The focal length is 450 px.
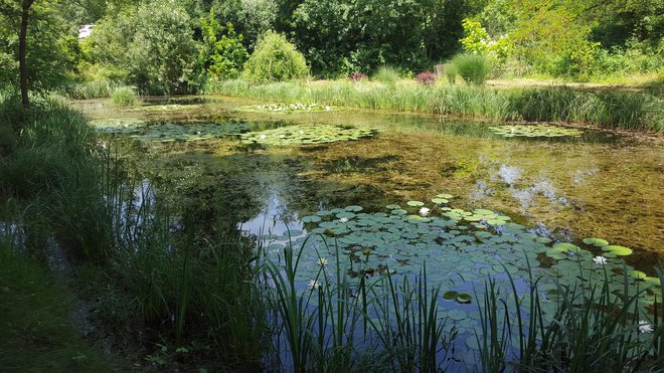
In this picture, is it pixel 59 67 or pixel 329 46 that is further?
pixel 329 46

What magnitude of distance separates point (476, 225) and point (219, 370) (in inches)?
96.3

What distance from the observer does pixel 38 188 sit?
411 centimetres

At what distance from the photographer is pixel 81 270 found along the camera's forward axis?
9.43ft

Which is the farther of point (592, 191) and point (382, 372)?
point (592, 191)

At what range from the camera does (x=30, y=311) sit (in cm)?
212

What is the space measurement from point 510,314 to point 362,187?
2.72 m

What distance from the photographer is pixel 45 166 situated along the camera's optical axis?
4.18 meters

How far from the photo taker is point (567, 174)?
529 centimetres

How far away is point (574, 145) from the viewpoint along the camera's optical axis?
22.6 ft

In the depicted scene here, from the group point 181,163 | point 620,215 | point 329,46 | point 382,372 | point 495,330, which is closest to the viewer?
point 495,330

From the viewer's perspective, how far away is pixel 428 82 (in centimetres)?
1294

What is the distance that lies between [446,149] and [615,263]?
13.0 feet

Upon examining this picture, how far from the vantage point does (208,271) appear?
2416 millimetres

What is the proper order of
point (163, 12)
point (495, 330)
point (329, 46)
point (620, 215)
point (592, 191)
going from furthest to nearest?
point (329, 46) → point (163, 12) → point (592, 191) → point (620, 215) → point (495, 330)

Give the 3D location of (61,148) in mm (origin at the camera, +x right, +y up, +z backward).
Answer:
(-2988, 423, -5020)

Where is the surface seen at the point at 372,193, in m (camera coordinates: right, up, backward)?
(0.43, -0.07, -4.76)

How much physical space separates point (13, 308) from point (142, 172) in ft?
13.0

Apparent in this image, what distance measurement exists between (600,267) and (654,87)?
882 centimetres

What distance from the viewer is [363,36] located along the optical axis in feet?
70.4

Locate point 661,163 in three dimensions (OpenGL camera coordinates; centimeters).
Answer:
(409, 29, -564)

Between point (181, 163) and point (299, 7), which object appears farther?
point (299, 7)

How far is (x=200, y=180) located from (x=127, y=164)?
154 centimetres
